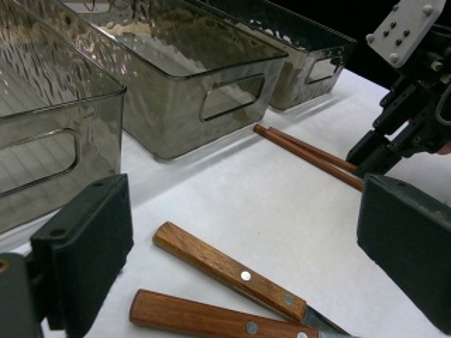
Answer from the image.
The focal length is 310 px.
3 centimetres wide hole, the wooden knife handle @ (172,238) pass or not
yes

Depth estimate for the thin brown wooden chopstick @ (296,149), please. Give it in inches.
Close to 12.1 inches.

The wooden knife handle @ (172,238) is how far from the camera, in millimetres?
Its depth is about 188 millimetres.

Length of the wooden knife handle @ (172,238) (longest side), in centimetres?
Looks like 9.7 centimetres.

